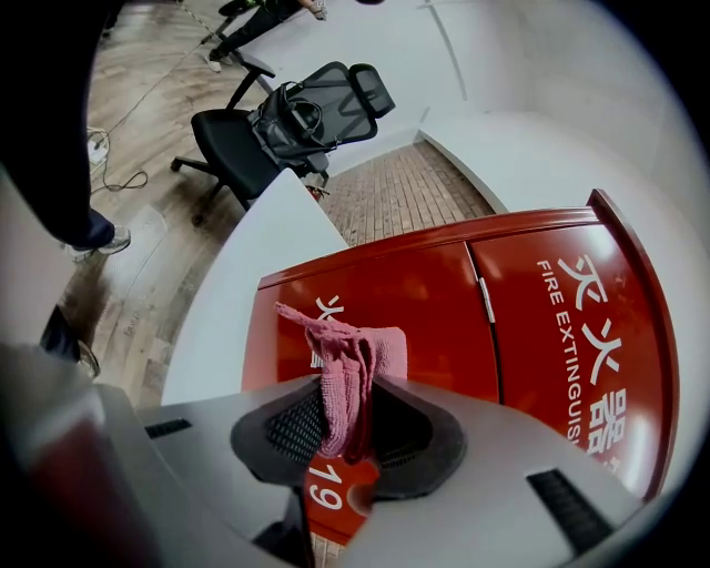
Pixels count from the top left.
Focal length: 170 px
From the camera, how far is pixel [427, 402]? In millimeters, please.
Close to 61 millimeters.

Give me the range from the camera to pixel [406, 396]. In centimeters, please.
Somewhere near 7.0 centimeters.

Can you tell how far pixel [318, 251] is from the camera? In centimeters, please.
Estimated at 47.8 centimeters.

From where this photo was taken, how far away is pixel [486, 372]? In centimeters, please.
It's 9.3 centimeters away.

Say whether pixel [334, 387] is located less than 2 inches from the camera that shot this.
No.

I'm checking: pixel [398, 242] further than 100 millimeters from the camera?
Yes.

